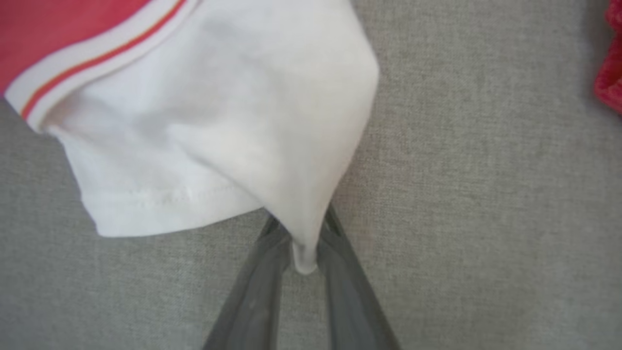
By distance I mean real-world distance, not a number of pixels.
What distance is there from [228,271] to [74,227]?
0.072m

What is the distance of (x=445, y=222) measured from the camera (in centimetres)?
9.2

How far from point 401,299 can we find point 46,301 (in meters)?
0.157

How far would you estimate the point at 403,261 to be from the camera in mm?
92

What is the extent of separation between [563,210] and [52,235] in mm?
216

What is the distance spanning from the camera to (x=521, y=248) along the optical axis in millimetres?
89

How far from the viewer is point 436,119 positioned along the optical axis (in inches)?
3.72

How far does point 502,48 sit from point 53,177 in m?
0.203

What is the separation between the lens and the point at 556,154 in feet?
0.299

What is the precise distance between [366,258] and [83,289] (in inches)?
4.84

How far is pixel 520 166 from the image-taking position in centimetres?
9.1

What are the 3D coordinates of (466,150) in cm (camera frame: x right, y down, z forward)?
(6.2, -0.9, 9.3)

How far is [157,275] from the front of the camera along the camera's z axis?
97 mm

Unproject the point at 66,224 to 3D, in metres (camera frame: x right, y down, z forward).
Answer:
(-0.107, 0.022, 0.101)

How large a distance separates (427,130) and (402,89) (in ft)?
0.064

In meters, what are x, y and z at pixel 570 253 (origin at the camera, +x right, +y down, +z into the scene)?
(0.102, 0.031, 0.088)

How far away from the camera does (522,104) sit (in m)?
0.094

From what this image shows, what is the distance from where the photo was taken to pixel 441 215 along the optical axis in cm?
9.2
